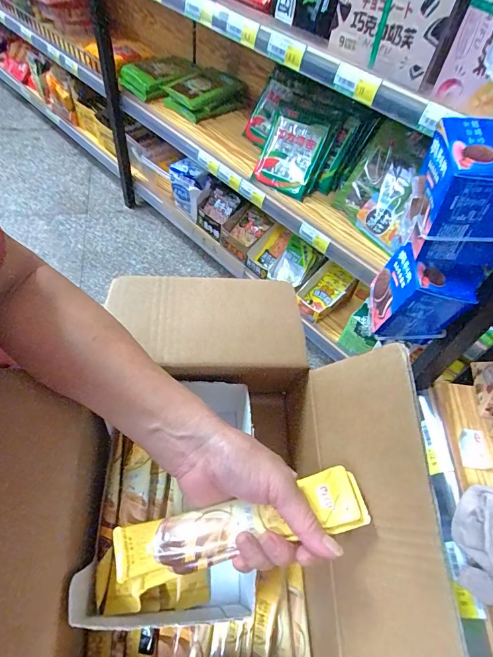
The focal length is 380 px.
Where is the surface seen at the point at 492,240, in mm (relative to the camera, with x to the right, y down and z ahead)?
(246, -88, 375)

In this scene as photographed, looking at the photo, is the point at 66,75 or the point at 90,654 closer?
the point at 90,654

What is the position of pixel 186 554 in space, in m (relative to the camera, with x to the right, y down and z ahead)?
(-0.043, 0.163, 0.270)

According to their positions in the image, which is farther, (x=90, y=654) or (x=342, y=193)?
(x=342, y=193)

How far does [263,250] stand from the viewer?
1075mm

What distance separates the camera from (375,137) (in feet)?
2.550

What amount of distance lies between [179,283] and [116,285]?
0.209ft

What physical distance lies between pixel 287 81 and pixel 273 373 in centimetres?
80.8

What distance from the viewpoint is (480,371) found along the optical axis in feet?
2.005

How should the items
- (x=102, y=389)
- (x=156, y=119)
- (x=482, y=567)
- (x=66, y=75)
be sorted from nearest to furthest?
1. (x=102, y=389)
2. (x=482, y=567)
3. (x=156, y=119)
4. (x=66, y=75)

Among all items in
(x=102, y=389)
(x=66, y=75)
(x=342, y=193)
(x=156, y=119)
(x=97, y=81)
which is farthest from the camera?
(x=66, y=75)

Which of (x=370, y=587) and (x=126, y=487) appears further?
(x=126, y=487)

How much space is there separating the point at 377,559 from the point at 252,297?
9.94 inches

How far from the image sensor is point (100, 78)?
1094mm

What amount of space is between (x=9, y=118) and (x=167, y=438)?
6.512ft

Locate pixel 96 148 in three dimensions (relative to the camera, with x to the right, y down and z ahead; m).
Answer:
(-0.552, -0.664, 1.380)

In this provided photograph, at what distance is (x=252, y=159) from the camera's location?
35.94 inches

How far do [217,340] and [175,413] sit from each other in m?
0.106

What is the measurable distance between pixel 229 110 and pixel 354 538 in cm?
109.7

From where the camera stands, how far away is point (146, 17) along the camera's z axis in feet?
3.901

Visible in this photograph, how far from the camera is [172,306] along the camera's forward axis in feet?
1.260

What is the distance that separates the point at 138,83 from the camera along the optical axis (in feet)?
3.388

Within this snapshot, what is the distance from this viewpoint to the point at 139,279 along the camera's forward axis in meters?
0.394
